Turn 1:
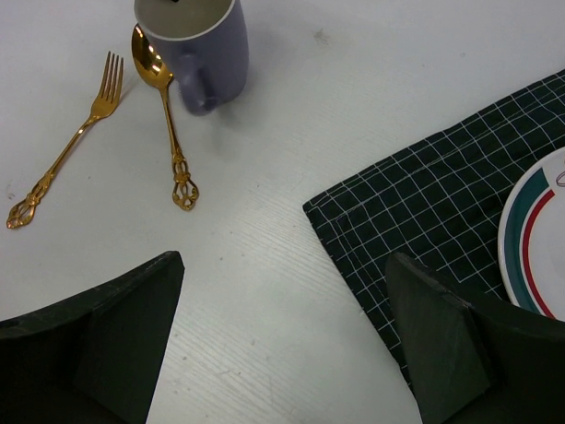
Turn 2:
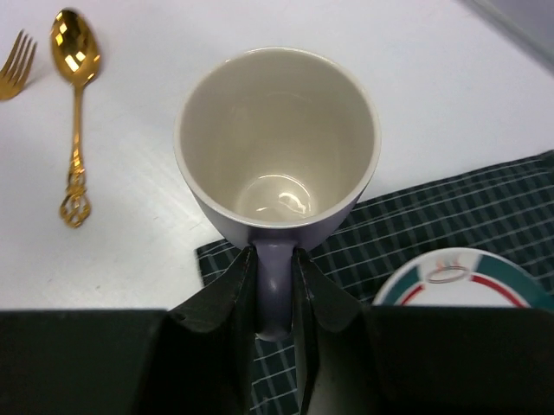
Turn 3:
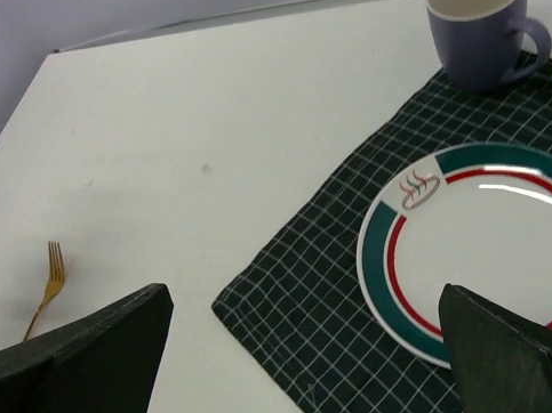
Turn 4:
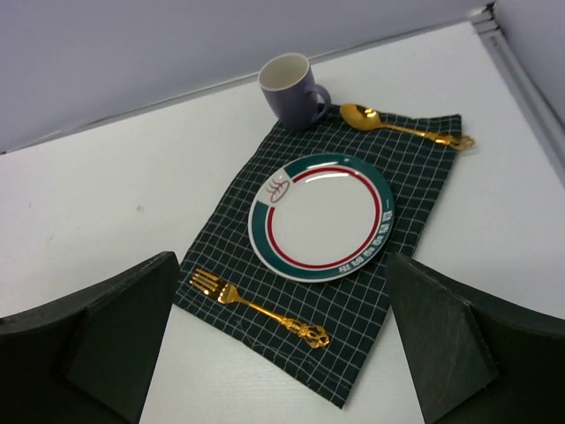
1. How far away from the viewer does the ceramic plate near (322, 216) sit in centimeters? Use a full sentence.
By my estimate, the ceramic plate near (322, 216) is 48.1cm from the camera.
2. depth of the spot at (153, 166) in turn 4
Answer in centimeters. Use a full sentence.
Measured from the camera, the spot at (153, 166) in turn 4 is 65.7cm away.
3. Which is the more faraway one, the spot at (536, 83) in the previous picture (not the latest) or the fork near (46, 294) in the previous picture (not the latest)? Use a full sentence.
Of the spot at (536, 83) in the previous picture (not the latest) and the fork near (46, 294) in the previous picture (not the latest), the more remote from the camera is the fork near (46, 294) in the previous picture (not the latest).
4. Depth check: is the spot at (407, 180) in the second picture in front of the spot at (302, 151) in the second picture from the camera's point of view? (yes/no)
No
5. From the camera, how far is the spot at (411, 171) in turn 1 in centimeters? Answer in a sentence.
The distance between the camera and the spot at (411, 171) in turn 1 comes out to 32.1cm.
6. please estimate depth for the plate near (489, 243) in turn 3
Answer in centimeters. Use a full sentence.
The plate near (489, 243) in turn 3 lies at roughly 35.7cm from the camera.
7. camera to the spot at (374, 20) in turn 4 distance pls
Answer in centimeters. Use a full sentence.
The spot at (374, 20) in turn 4 has a depth from the camera of 63.9cm.
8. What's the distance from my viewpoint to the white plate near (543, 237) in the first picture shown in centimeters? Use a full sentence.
The white plate near (543, 237) in the first picture shown appears at a camera distance of 29.2cm.
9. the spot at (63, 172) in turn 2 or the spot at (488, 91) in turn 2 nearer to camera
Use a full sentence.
The nearer to the camera, of the spot at (63, 172) in turn 2 and the spot at (488, 91) in turn 2, is the spot at (63, 172) in turn 2.
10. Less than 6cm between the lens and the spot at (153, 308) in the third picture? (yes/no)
No
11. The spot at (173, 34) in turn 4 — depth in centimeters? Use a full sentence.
The image puts the spot at (173, 34) in turn 4 at a depth of 65.1cm.
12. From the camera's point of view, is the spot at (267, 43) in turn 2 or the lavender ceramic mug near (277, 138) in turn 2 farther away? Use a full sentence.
For the lavender ceramic mug near (277, 138) in turn 2 versus the spot at (267, 43) in turn 2, the deeper object is the spot at (267, 43) in turn 2.
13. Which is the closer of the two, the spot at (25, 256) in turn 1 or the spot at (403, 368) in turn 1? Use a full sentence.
Between the spot at (25, 256) in turn 1 and the spot at (403, 368) in turn 1, the lens is nearest to the spot at (403, 368) in turn 1.
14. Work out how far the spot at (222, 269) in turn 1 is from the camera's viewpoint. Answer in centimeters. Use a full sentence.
From where the picture was taken, the spot at (222, 269) in turn 1 is about 32.1cm away.
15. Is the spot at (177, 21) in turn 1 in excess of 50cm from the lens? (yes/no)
No
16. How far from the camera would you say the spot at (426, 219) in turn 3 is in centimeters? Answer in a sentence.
The distance between the camera and the spot at (426, 219) in turn 3 comes out to 39.1cm.
